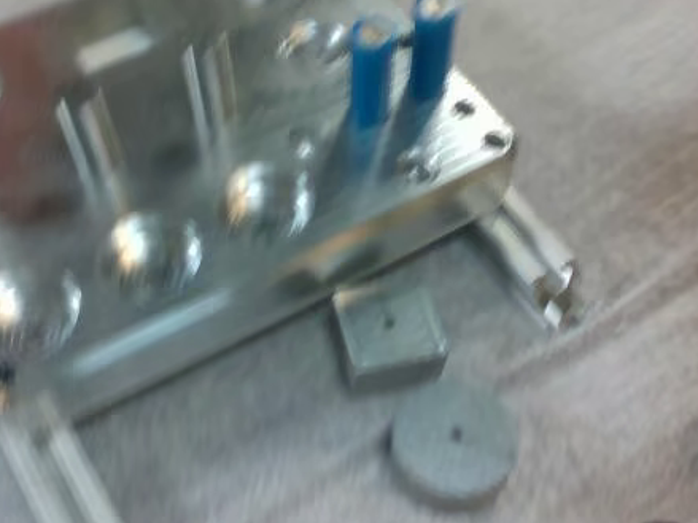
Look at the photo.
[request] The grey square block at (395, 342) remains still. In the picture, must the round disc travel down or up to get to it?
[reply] Up
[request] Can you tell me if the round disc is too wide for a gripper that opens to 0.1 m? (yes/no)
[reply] No
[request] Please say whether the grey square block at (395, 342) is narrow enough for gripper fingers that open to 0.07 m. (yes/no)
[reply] Yes
